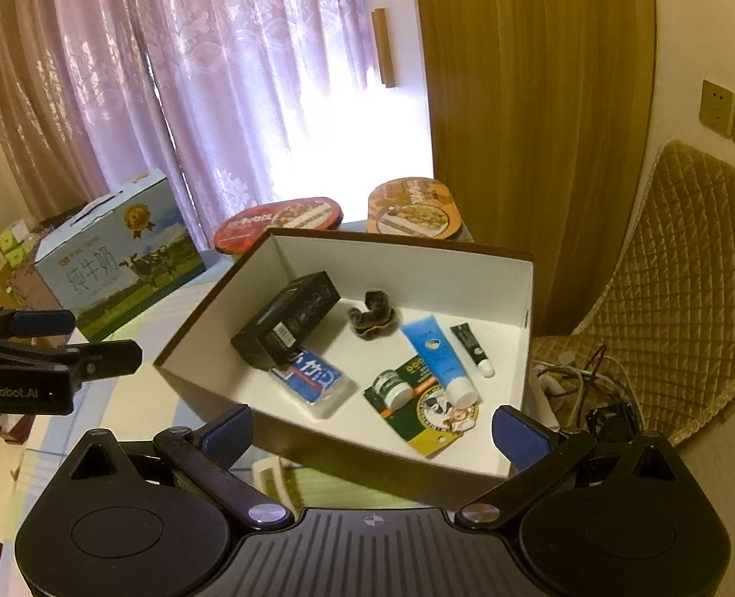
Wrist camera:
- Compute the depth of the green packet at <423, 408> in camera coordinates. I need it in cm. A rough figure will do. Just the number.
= 38
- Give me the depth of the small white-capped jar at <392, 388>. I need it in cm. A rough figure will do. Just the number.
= 37
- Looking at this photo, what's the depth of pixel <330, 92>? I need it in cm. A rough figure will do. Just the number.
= 119
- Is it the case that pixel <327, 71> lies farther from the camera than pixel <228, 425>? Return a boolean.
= true
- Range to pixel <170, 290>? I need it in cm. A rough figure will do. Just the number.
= 61
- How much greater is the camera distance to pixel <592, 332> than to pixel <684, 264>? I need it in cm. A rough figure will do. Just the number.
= 31
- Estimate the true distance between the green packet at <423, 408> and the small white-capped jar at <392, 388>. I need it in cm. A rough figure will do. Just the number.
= 4
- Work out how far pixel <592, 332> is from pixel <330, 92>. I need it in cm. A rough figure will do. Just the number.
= 117
